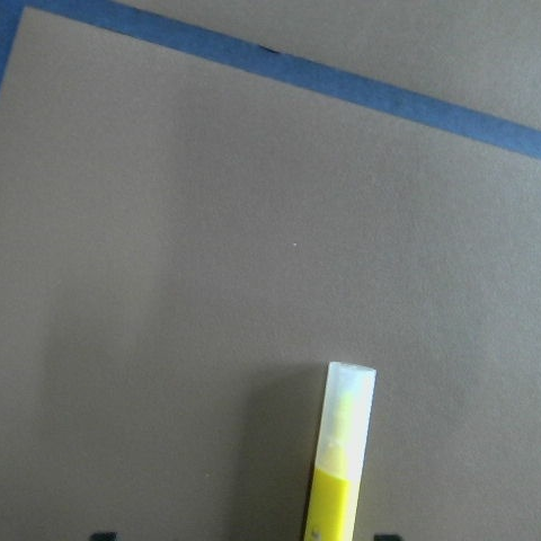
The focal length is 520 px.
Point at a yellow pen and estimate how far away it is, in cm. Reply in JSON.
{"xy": [351, 382], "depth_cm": 17.9}
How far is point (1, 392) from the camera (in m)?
0.17
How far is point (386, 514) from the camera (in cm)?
18.5
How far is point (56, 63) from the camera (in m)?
0.18
